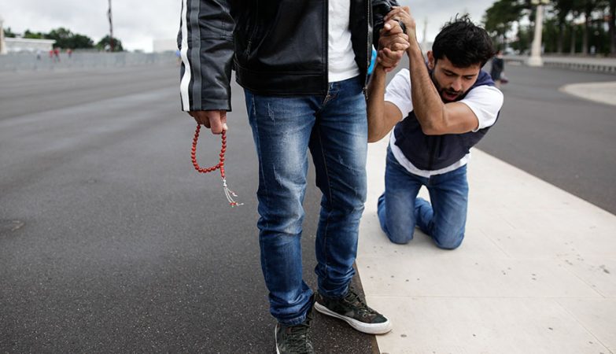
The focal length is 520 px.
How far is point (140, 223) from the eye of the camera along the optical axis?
12.7 ft

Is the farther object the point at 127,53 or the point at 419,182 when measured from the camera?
the point at 127,53

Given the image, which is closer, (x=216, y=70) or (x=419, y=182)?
(x=216, y=70)

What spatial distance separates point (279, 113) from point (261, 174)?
0.25 meters

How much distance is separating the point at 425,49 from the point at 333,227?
66.7 metres

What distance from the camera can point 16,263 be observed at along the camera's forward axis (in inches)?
122

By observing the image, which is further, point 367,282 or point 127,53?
point 127,53

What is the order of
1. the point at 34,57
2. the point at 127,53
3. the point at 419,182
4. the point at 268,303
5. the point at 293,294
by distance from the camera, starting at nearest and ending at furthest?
the point at 293,294
the point at 268,303
the point at 419,182
the point at 34,57
the point at 127,53

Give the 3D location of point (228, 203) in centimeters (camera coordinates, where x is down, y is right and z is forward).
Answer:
(23, -68, 443)

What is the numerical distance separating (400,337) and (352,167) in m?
0.84

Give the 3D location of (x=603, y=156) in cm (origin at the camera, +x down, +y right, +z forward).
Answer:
(-27, 391, 682)

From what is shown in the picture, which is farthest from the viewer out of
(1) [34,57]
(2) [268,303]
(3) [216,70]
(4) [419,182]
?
(1) [34,57]

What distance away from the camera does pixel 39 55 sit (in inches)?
1276

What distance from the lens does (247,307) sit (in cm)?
262

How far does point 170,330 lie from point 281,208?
882 millimetres

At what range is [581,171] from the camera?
5.98 metres

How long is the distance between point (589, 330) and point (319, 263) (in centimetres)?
131

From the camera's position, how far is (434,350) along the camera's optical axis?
2277mm

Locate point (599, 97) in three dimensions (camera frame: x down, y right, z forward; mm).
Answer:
(-2375, 8767, 15516)

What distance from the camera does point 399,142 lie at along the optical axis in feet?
11.4

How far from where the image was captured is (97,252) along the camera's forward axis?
10.7 ft

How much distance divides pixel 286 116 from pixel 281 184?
261 millimetres

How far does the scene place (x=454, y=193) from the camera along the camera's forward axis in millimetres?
3428
